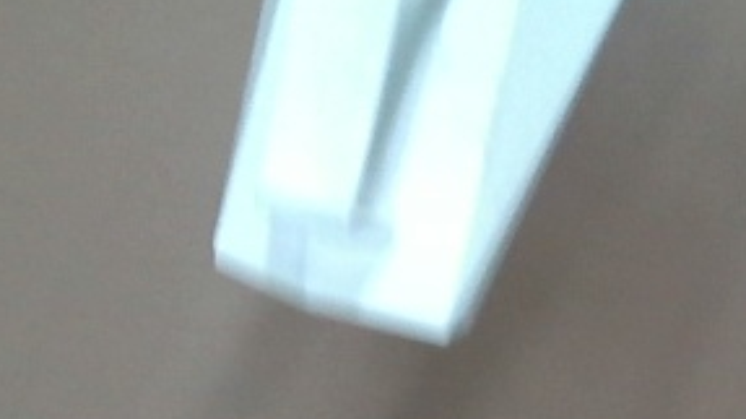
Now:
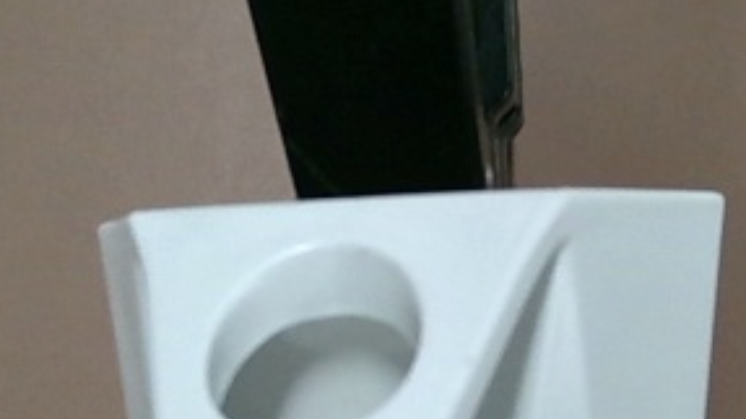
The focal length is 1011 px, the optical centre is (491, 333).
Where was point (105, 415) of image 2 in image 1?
[206, 208]
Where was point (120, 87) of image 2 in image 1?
out of view
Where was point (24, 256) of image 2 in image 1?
[185, 60]
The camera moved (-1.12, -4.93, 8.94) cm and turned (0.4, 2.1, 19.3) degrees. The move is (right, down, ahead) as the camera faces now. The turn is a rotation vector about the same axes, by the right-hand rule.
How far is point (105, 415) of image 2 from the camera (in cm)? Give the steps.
Match in image 1: (206, 208)
Lens distortion: small
Corrected for the turn = (206, 208) rotated by (-0.4, -2.1, -19.3) degrees = (142, 322)
Shift in y = 322 − 415 = -93 px
Pixels from centre = 322 − 333 = -11 px
Depth = (focal length × move down − pixels from centre × move ahead) / shift = (1011 × (-4.93) − (-11) × 8.94) / (-93) = (-4984.23 − (-98.34)) / (-93) = -4885.89 / (-93) = 52.5 cm
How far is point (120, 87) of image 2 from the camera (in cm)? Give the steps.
Match in image 1: out of view, so can't triangulate
Estimated depth ≈ 56.1 cm
